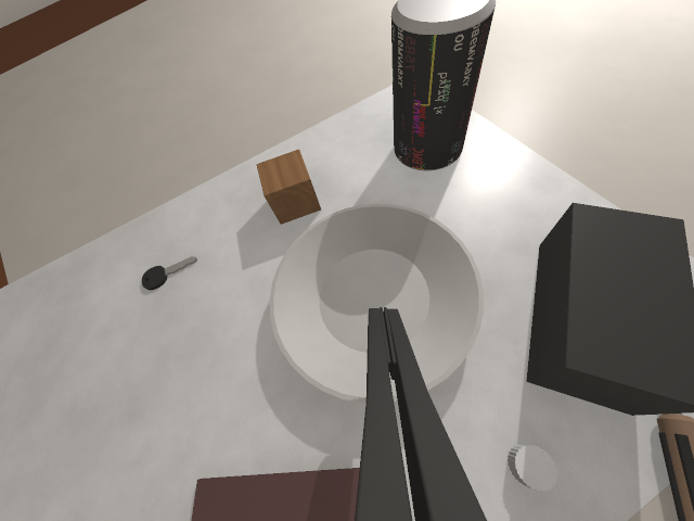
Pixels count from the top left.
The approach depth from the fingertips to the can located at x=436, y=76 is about 10 cm.
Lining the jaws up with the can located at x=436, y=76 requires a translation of 4 cm right and 13 cm up.
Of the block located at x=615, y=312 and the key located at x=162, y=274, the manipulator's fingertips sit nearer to the block.
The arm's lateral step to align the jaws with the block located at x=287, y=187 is 7 cm left.
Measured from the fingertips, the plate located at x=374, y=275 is 7 cm away.
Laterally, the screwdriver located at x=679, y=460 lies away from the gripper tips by 15 cm right.
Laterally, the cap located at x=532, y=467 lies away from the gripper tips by 8 cm right.
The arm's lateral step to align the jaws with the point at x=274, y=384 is 7 cm left.
